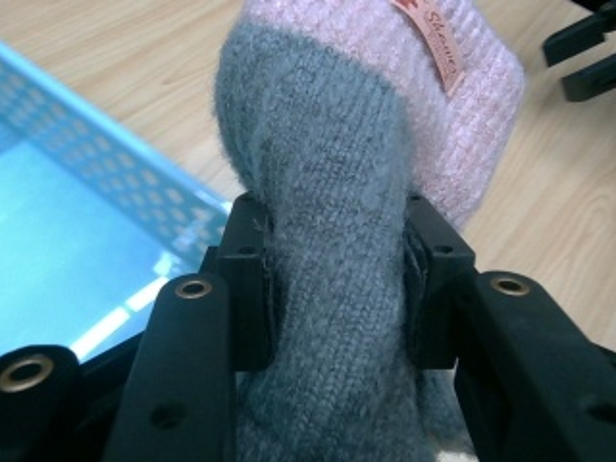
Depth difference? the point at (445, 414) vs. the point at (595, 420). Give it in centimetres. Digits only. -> 3.8
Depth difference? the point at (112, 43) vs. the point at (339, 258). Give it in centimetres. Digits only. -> 24.0
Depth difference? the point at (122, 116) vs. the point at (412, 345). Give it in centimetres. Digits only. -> 20.3
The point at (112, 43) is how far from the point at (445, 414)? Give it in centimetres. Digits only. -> 35.1
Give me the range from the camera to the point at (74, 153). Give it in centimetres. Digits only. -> 22.9
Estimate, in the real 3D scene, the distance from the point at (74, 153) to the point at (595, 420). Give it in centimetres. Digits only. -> 25.2
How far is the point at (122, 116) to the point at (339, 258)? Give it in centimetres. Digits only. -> 26.1
